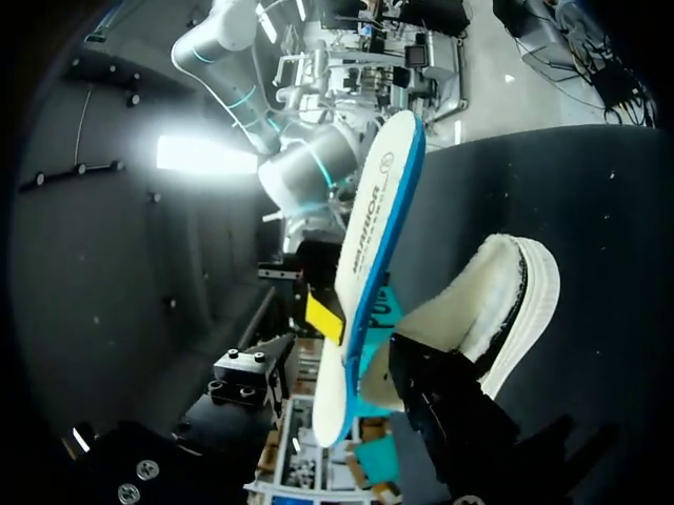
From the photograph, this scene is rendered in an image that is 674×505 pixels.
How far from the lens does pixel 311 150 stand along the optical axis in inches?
12.52

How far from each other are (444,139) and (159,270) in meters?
3.382

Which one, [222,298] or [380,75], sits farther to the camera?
[222,298]

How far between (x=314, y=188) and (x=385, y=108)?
3.017 metres

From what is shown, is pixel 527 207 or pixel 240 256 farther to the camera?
pixel 240 256

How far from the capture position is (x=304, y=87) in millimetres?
1294

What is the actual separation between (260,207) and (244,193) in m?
0.854

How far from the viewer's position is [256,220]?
4.722 meters

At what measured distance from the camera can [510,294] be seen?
119 millimetres

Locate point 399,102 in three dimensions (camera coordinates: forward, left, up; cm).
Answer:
(236.7, -74.1, 208.5)

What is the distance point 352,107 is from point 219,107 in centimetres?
273.2

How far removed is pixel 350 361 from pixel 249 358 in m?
0.049

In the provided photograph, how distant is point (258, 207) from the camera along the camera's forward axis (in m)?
4.702

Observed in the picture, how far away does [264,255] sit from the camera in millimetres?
5408

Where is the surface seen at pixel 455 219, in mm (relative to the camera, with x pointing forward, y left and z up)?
(293, -162, 58)

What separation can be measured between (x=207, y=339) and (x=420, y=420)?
377.4 centimetres

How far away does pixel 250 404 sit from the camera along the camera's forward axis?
0.063 metres

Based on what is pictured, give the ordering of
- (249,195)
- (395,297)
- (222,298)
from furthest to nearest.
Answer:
(249,195), (222,298), (395,297)

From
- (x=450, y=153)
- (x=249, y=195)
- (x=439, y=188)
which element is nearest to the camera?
(x=450, y=153)

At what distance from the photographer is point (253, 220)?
4.581 meters

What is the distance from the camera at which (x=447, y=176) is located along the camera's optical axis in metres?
0.317

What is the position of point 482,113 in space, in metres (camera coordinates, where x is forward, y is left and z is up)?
(1.014, -0.912, 0.961)

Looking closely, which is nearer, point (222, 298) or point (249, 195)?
point (222, 298)
